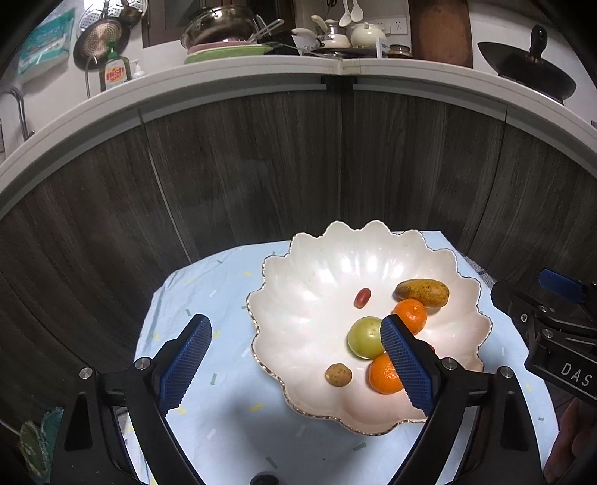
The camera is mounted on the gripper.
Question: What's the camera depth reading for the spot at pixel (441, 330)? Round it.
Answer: 24 cm

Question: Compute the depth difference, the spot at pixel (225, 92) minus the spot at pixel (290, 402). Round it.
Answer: 16 cm

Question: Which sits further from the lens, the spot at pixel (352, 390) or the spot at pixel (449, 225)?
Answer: the spot at pixel (449, 225)

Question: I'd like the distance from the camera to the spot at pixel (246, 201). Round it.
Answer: 47 cm

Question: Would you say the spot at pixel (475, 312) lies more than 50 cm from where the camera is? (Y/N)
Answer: N

